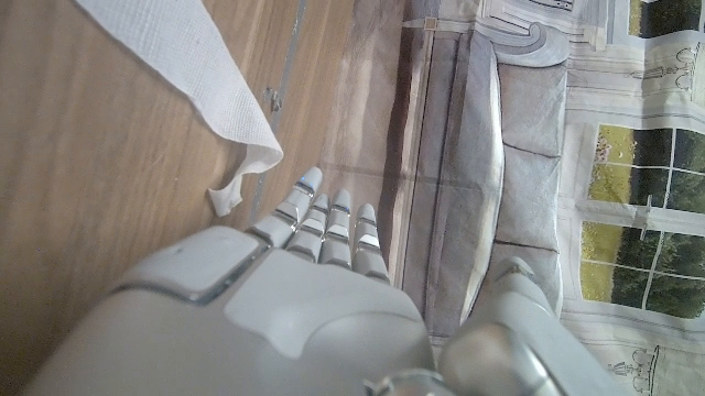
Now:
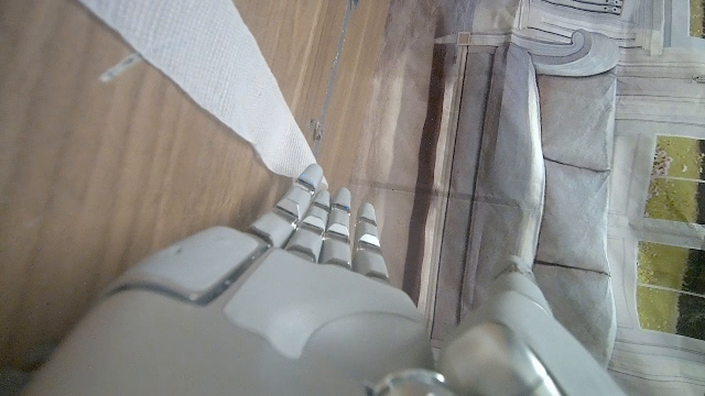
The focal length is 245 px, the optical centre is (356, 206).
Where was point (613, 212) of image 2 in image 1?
[562, 195]
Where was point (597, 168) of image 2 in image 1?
[549, 154]
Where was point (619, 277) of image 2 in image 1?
[566, 254]
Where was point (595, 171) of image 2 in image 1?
[548, 156]
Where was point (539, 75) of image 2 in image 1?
[500, 64]
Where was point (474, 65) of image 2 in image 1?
[440, 51]
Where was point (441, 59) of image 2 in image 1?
[408, 43]
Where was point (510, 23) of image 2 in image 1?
[474, 11]
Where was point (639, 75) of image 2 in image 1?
[586, 68]
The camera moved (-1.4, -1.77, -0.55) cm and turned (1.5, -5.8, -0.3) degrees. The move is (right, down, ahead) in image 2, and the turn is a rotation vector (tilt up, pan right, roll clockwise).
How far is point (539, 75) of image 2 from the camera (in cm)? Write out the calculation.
Same point in image 1: (500, 64)
Lens distortion: small, but non-square pixels can throw off triangulation
Depth by eye: about 50.0 cm
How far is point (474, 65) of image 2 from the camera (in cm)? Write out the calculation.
Same point in image 1: (440, 51)
Lens distortion: small, but non-square pixels can throw off triangulation
Depth by eye: about 50.7 cm
